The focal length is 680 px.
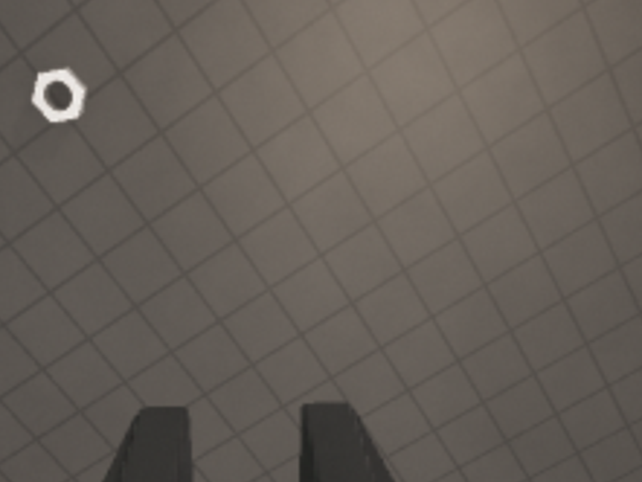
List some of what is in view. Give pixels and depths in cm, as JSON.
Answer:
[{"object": "nut", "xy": [45, 94], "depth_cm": 28.9}]

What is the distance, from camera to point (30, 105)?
295 mm

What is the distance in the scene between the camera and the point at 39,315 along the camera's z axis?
1.042 feet

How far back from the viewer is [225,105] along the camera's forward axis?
309mm

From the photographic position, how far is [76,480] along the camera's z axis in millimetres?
343

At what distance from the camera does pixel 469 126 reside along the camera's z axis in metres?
0.329

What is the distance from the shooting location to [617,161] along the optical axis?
13.55 inches
